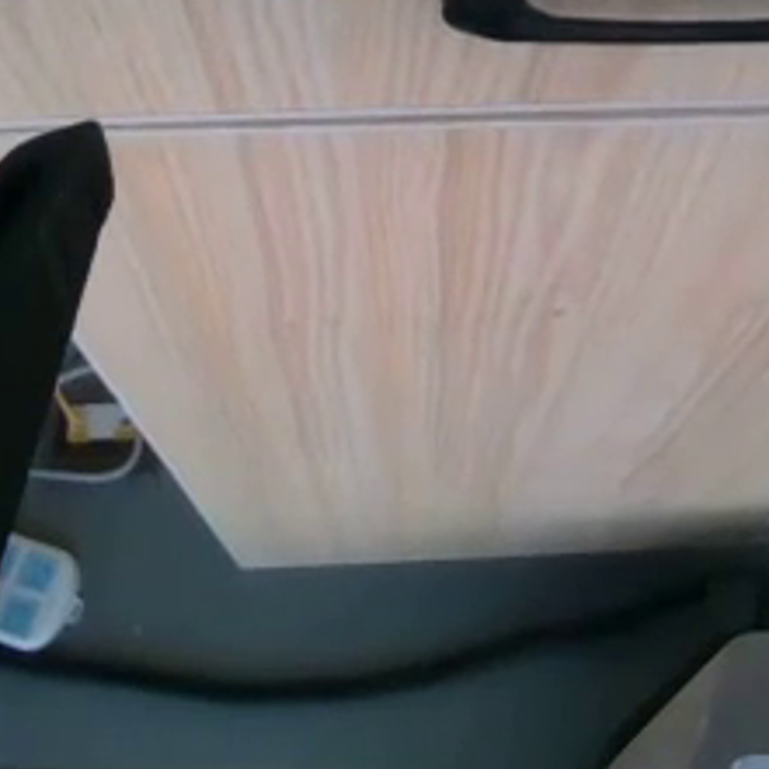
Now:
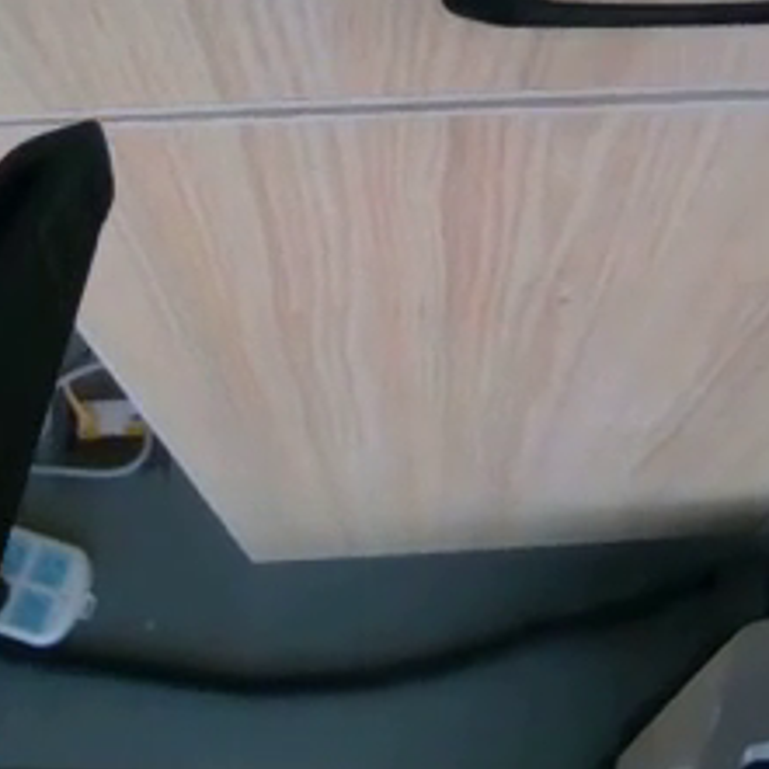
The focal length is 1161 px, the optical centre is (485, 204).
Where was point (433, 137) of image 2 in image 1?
[430, 149]
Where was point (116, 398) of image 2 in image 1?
[106, 402]
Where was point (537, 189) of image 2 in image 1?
[534, 202]
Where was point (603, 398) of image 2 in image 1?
[596, 409]
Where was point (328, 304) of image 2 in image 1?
[322, 313]
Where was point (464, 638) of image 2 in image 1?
[453, 647]
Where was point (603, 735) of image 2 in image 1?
[591, 746]
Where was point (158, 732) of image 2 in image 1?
[144, 738]
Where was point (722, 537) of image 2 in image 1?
[711, 548]
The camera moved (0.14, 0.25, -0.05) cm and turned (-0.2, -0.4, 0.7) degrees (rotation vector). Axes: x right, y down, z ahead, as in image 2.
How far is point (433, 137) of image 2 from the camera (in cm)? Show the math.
In image 1: (430, 149)
Lens distortion: small
With the camera's turn undone = (430, 149) rotated by (0.2, 0.4, -0.7) degrees = (437, 146)
Disparity in y = 146 − 137 = 9 px, too small to triangulate
Depth by eye ≈ 37.2 cm
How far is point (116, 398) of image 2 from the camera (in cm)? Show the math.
In image 1: (106, 402)
Lens distortion: small
With the camera's turn undone = (106, 402) rotated by (0.2, 0.4, -0.7) degrees = (118, 402)
Disparity in y = 402 − 398 = 4 px, too small to triangulate
Depth by eye ≈ 102.6 cm
